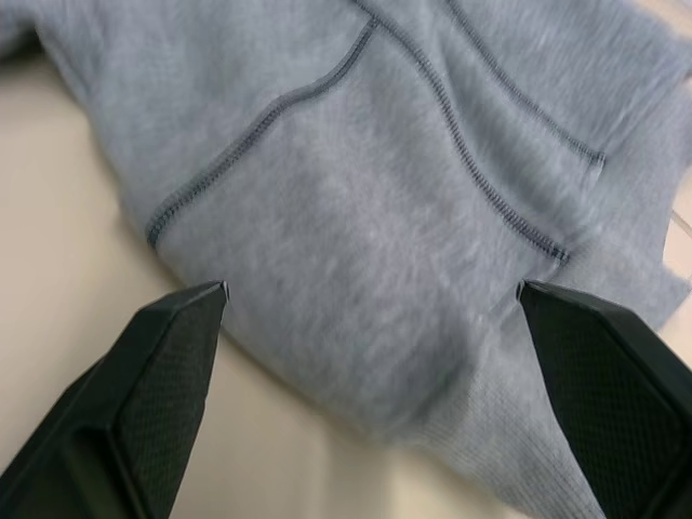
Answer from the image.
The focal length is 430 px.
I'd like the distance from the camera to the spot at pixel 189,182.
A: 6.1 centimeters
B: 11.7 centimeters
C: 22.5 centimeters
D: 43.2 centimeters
B
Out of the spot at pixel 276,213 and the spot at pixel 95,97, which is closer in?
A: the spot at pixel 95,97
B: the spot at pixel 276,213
B
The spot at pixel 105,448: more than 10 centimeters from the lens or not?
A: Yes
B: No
B
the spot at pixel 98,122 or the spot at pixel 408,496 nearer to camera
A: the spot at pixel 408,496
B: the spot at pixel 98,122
A
